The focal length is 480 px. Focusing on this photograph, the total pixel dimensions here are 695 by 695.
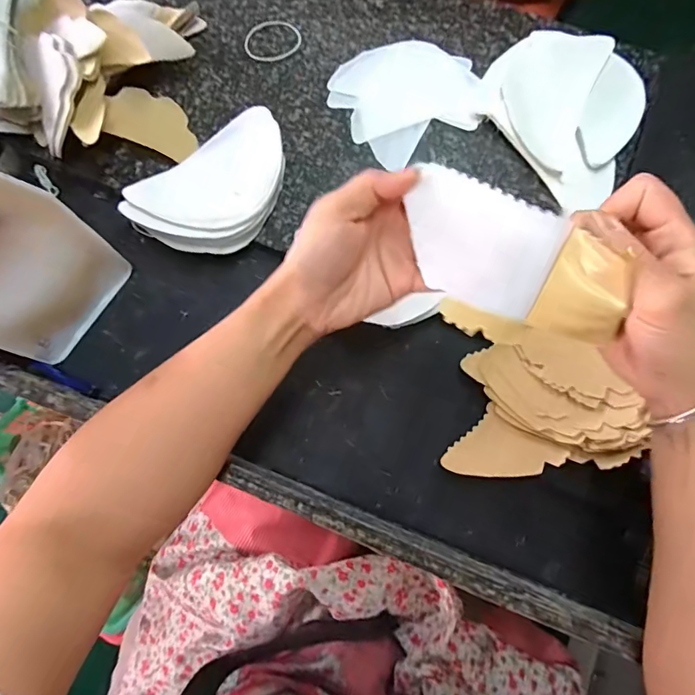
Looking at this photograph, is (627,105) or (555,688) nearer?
(555,688)

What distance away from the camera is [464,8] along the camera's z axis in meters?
0.495

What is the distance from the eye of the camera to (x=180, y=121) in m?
0.454

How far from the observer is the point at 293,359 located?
0.990 ft

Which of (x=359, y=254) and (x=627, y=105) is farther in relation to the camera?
(x=627, y=105)

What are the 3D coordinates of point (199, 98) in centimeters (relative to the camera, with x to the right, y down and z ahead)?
(-14.5, -24.4, 46.7)

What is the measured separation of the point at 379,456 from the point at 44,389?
10.30 inches

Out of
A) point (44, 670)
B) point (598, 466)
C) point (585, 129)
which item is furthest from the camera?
point (585, 129)

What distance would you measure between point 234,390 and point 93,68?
1.110 feet

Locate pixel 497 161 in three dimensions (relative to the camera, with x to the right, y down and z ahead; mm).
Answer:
(144, -180, 462)

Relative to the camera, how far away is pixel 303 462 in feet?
1.376

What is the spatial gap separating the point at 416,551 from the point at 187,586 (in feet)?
0.761

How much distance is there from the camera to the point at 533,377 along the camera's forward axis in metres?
0.412

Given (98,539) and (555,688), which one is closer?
(98,539)

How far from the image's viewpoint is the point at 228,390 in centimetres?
28.3

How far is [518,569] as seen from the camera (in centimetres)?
40.5

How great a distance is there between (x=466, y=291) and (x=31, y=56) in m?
0.448

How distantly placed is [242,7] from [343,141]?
0.185 metres

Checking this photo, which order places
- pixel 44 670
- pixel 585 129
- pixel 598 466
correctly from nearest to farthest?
pixel 44 670, pixel 598 466, pixel 585 129

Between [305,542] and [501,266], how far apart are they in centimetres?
31.1

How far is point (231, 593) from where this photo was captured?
0.401 m

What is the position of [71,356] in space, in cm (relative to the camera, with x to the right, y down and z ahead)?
(-24.8, 0.8, 43.2)

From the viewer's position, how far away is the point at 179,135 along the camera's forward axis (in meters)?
0.452
